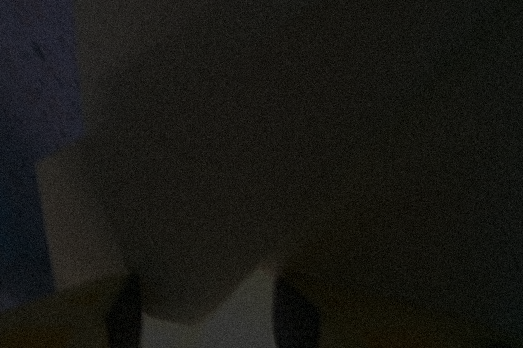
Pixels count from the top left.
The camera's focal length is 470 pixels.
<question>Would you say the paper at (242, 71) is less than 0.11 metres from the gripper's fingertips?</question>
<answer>yep</answer>
